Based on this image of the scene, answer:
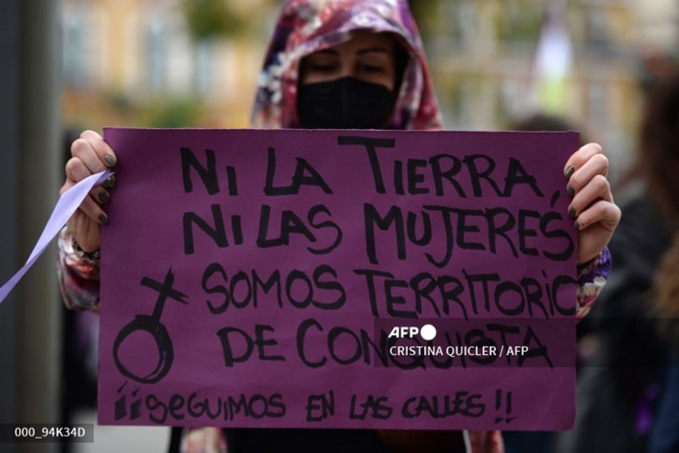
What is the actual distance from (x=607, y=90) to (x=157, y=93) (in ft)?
68.9

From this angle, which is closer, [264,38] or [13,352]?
[13,352]

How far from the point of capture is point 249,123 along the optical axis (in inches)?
109

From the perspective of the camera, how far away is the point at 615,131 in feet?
150

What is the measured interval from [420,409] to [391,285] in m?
0.27

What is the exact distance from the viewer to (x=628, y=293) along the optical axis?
13.1ft

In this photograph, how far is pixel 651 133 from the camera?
4145 mm

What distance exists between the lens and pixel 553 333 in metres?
2.11

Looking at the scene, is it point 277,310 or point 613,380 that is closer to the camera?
point 277,310

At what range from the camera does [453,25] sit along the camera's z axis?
40875 millimetres

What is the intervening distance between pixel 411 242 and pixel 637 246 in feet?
7.28

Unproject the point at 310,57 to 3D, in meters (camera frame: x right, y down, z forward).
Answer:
(-0.08, -0.45, 2.57)

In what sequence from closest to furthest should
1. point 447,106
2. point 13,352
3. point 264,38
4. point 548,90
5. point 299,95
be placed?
1. point 299,95
2. point 13,352
3. point 548,90
4. point 264,38
5. point 447,106

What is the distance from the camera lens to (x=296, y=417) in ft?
6.84

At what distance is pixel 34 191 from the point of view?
146 inches

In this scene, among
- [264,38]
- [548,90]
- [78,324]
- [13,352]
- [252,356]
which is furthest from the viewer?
[264,38]

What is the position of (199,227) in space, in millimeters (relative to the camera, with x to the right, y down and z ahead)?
(-306, 2, 2117)

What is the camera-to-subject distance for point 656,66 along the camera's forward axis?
6633mm

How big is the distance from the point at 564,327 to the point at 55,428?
1839 mm

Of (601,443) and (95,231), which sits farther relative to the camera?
(601,443)

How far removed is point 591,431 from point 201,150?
8.01ft

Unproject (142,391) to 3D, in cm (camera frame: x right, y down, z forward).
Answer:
(-42, 35, 207)

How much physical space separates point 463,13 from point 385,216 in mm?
40323
